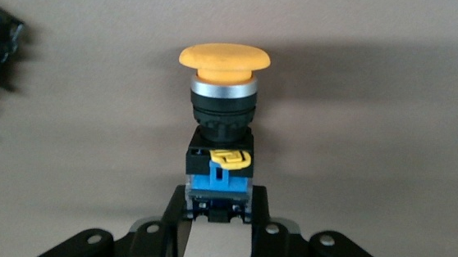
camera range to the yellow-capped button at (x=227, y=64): 130 millimetres.
